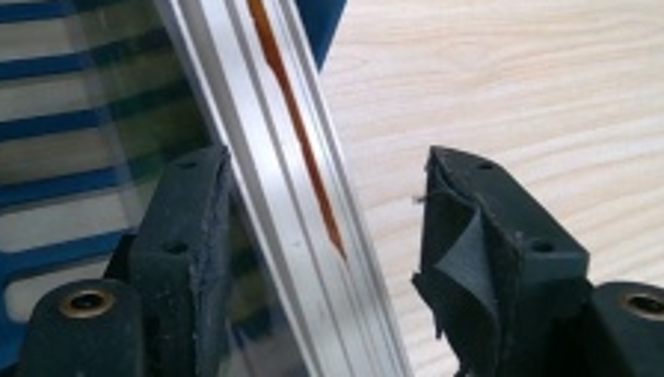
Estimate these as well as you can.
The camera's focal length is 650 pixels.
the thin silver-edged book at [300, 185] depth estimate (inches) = 4
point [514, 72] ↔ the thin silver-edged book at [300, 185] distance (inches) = 10
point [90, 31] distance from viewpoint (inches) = 8
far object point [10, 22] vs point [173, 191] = point [10, 22]
